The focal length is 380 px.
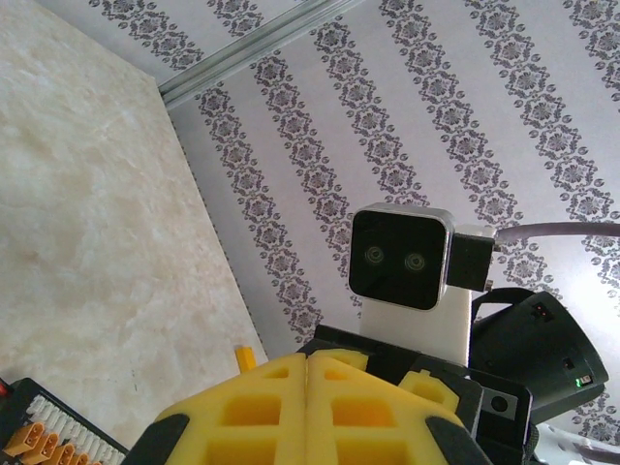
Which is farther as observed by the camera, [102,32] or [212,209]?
[212,209]

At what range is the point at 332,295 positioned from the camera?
0.730 metres

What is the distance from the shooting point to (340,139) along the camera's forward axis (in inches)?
28.68

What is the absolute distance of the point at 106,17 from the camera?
0.564 meters

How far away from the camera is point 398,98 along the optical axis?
27.73 inches

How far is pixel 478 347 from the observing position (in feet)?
0.725

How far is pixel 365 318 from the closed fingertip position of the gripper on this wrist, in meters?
0.094

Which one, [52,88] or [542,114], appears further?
[542,114]

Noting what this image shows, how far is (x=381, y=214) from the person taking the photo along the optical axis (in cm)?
16.4

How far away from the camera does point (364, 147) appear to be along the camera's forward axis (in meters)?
0.719

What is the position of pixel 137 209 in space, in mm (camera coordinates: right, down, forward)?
(-218, -34, 497)

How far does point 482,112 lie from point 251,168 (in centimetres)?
44.2

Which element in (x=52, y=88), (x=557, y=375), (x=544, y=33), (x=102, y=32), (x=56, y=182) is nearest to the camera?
(x=557, y=375)

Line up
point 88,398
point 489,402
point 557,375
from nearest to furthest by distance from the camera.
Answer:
point 489,402 < point 557,375 < point 88,398

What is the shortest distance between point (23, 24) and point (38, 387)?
1.367ft

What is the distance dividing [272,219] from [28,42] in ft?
1.488

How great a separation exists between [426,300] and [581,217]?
638mm

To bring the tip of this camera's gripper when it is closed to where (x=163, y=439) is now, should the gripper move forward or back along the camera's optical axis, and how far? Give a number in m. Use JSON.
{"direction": "back", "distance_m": 0.037}

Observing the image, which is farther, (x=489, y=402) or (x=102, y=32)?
(x=102, y=32)

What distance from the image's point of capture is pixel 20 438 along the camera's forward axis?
23.7 centimetres

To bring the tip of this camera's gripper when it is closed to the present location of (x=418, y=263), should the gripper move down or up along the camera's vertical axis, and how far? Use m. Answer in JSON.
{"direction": "up", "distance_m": 0.023}

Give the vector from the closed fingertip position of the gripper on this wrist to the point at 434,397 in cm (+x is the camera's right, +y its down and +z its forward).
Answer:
(4.4, 2.1, 3.6)

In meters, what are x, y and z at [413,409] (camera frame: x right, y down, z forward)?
(0.019, 0.030, 0.066)

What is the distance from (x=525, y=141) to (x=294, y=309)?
51.6cm

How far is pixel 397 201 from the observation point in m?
0.705

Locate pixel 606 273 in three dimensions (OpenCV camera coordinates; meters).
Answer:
(0.509, 0.064, 0.632)

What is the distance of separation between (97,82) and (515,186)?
2.255 feet
